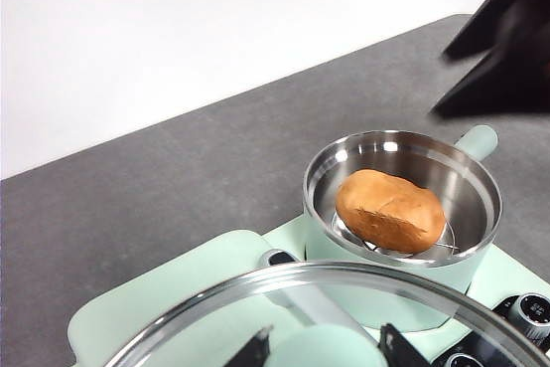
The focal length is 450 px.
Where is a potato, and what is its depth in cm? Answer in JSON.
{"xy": [389, 210], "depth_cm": 35.0}
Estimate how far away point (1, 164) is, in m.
0.549
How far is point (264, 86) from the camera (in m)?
0.725
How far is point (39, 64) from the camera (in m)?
0.511
